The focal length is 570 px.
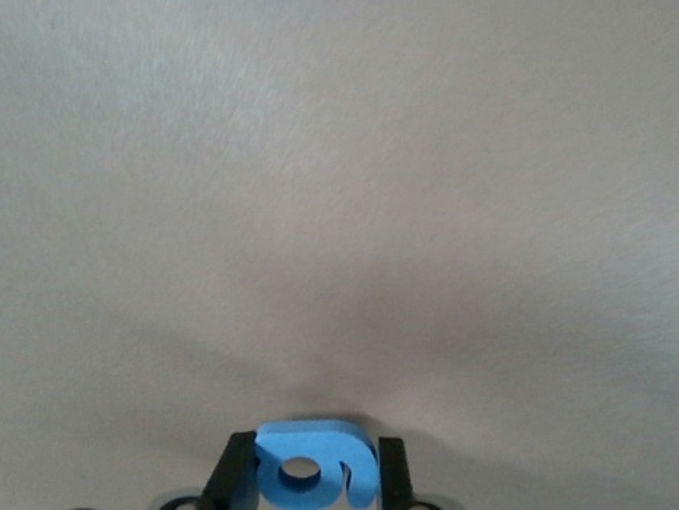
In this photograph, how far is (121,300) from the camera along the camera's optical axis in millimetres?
171

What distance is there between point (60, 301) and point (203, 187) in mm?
57

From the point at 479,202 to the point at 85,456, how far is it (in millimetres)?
144

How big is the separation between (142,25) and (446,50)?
86 mm

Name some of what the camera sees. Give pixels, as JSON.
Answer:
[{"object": "blue letter", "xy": [311, 466]}]

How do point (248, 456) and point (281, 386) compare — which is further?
point (281, 386)

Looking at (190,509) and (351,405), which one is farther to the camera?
(351,405)

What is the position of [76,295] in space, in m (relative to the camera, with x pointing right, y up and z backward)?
(-0.079, -0.012, -0.172)

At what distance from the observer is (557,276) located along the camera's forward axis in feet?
0.525

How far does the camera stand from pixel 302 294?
16.6cm

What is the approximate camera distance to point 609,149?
0.156 metres

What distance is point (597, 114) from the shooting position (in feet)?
0.508

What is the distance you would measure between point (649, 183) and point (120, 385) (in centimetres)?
16.6

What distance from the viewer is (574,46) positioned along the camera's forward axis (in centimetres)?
15.4

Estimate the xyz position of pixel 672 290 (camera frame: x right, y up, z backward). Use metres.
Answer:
(0.095, -0.010, -0.158)

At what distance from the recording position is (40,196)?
0.556 feet

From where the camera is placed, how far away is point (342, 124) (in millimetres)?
161
